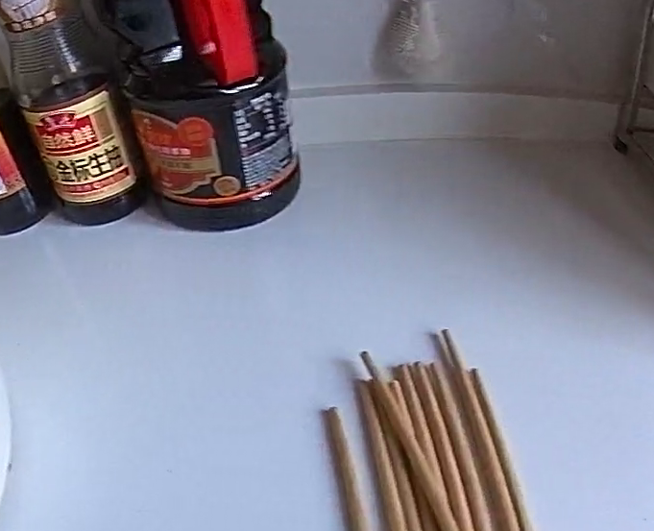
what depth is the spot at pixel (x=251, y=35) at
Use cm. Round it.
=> Approx. 30 cm
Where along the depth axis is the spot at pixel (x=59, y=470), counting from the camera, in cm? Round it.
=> Approx. 25 cm
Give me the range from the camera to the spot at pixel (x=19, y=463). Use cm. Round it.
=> Approx. 26 cm
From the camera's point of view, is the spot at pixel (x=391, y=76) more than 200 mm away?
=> Yes
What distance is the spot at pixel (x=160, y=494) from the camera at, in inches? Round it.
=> Approx. 10 in
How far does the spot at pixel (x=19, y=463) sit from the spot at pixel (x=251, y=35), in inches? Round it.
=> Approx. 10 in
